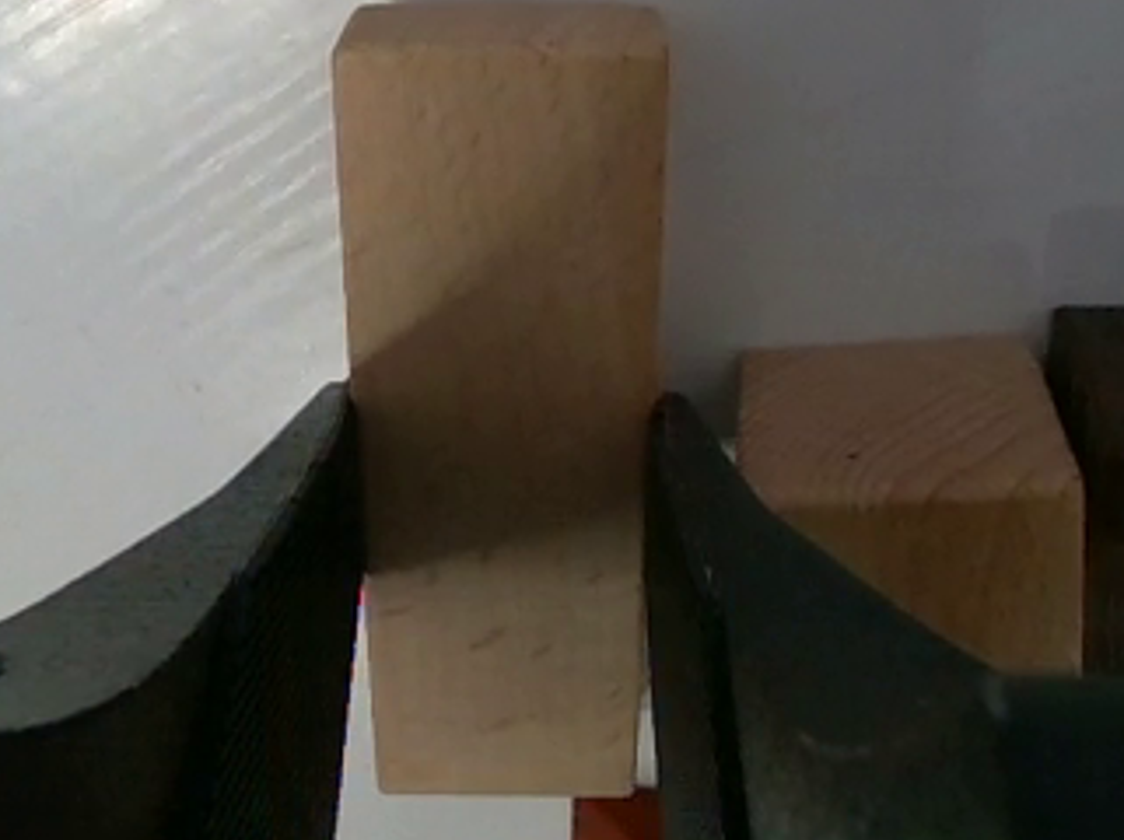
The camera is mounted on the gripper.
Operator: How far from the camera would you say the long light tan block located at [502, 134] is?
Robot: Estimated at 4.9 in.
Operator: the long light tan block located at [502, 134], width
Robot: I'd say 1.1 in.
